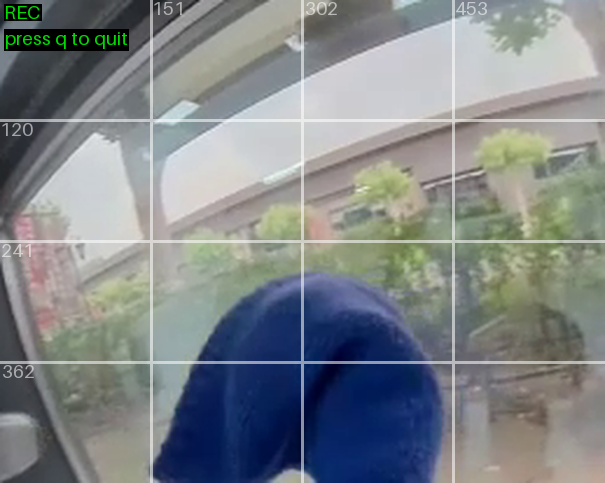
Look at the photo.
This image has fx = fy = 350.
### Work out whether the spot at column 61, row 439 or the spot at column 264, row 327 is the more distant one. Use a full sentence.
Given the spot at column 61, row 439 and the spot at column 264, row 327, the farther one from the lens is the spot at column 61, row 439.

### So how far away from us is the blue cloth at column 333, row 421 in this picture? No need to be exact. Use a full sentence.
The range from the camera to the blue cloth at column 333, row 421 is 3in.

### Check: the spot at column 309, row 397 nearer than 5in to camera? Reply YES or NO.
YES

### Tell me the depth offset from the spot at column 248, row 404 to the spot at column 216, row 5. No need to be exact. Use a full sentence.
The depth gap between the spot at column 248, row 404 and the farther spot at column 216, row 5 is 6in.

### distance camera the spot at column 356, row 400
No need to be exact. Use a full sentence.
The range from the camera to the spot at column 356, row 400 is 3in.

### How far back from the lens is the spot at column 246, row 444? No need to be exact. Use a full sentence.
The spot at column 246, row 444 is at a depth of 3in.

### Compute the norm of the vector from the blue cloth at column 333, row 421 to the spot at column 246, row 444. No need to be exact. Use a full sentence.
From the blue cloth at column 333, row 421 to the spot at column 246, row 444 it is 1in.

